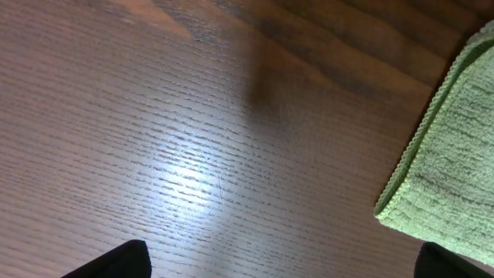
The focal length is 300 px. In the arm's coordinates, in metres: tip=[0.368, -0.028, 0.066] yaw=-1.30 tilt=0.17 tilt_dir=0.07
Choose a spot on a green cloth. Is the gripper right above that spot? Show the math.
Green cloth: at (476, 196)
Where the gripper would land: (273, 170)
Gap right in the image ≈ 0.110 m
Gap up in the image ≈ -0.010 m
Image right, in the arm's axes = (cos(yaw), sin(yaw)) = (cos(-1.30), sin(-1.30)) = (0.267, -0.964)
Image up, in the arm's axes = (-sin(yaw), cos(yaw)) = (0.964, 0.267)
Move = gap right · image right + gap up · image up = 0.110 · (0.267, -0.964) + (-0.010) · (0.964, 0.267) = (0.020, -0.109) m
Goal = tip + move = (0.368, -0.028) + (0.020, -0.109) = (0.388, -0.137) m
Distance to move = √(0.020² + (-0.109)²) = 0.111 m
Lined up (within 0.02 m)? 0.111 ≥ 0.02, so no
